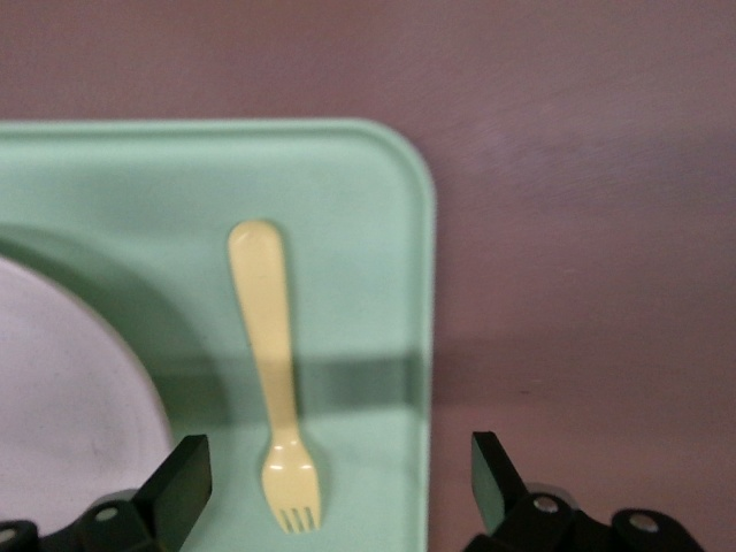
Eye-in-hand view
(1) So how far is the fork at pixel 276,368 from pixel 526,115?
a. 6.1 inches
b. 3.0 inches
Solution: a
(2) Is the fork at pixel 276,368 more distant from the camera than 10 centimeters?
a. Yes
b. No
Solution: a
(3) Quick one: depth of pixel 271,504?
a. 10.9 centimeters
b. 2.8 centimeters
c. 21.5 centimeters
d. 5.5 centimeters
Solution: c
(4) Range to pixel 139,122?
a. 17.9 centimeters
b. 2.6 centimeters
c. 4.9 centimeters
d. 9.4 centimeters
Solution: a
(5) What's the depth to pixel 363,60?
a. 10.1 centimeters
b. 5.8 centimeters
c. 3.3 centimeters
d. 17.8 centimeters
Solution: d
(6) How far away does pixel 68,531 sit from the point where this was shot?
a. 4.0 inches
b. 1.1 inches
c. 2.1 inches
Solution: a
